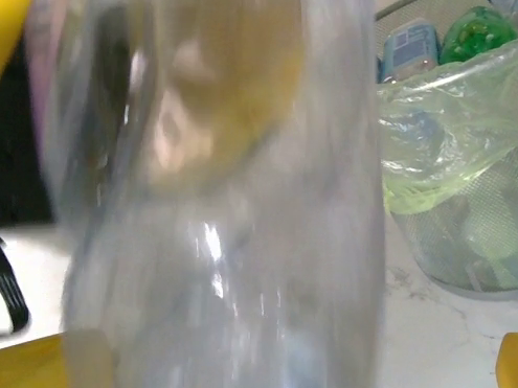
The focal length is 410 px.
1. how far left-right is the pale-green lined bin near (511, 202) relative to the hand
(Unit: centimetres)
18.0 centimetres right
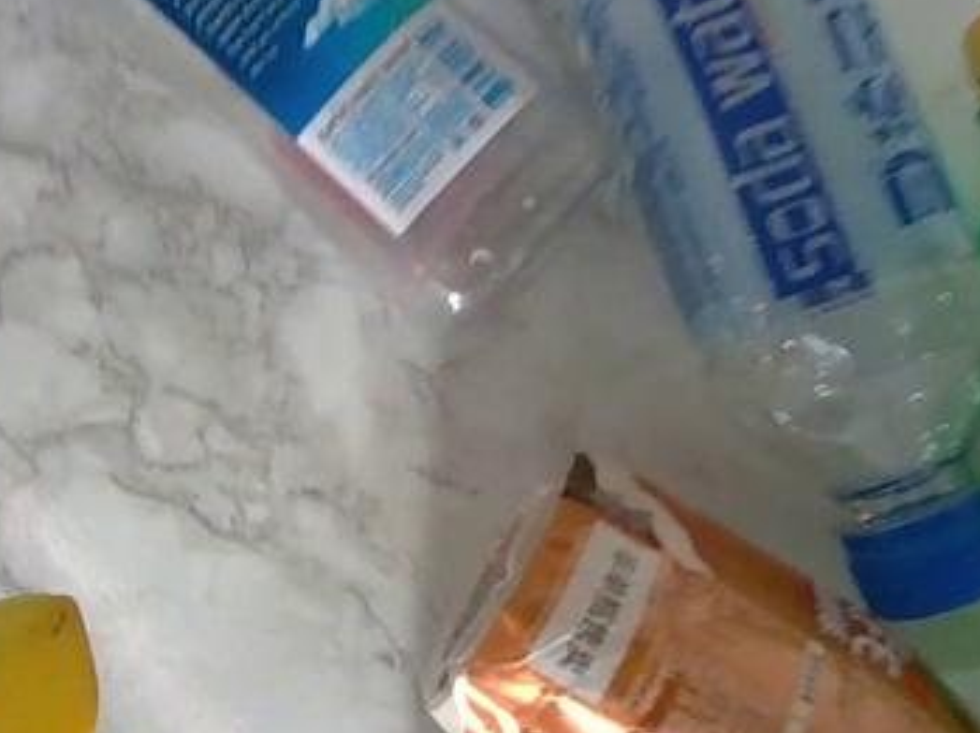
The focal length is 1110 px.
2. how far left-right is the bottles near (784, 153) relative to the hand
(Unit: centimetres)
4.3 centimetres right
